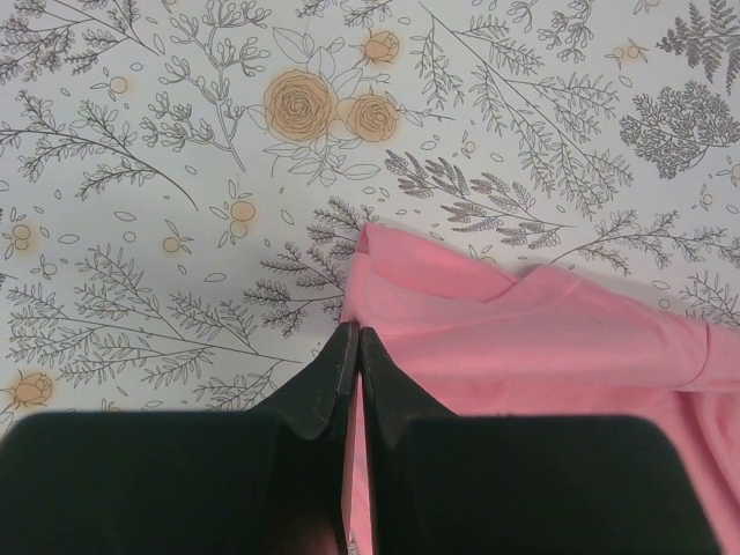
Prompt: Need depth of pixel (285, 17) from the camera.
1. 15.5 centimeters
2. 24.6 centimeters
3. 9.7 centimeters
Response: 2.

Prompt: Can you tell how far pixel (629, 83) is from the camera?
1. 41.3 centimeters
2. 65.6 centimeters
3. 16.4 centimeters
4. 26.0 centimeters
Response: 4.

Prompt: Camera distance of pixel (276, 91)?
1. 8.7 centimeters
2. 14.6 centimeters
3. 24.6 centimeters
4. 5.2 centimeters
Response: 3.

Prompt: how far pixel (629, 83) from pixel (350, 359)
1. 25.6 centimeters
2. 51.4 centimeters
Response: 1.

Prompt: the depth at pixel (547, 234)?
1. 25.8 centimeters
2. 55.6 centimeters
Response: 1.

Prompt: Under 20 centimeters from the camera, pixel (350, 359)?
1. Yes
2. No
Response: 1.

